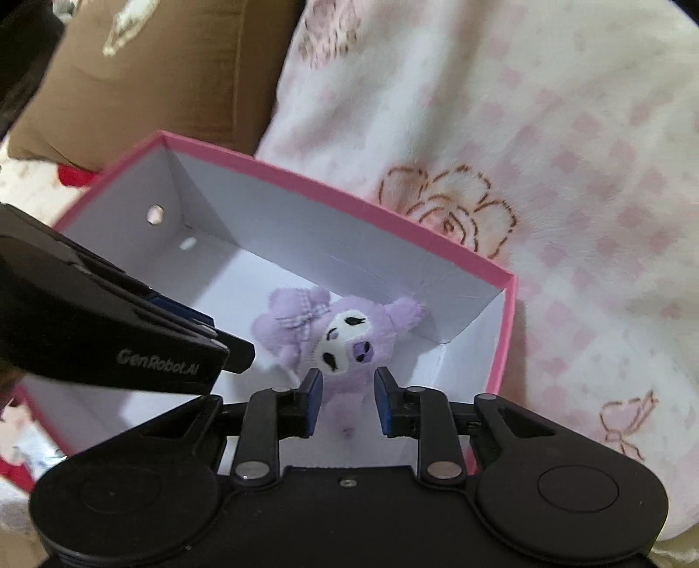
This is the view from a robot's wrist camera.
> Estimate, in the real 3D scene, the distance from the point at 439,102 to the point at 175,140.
Approx. 193 mm
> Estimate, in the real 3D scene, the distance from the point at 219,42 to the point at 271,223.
Approx. 191 mm
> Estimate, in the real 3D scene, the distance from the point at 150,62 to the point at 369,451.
Approx. 418 mm
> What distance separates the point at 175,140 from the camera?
Approx. 199 mm
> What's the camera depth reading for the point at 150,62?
Approx. 225 mm
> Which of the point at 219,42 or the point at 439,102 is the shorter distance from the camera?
The point at 439,102
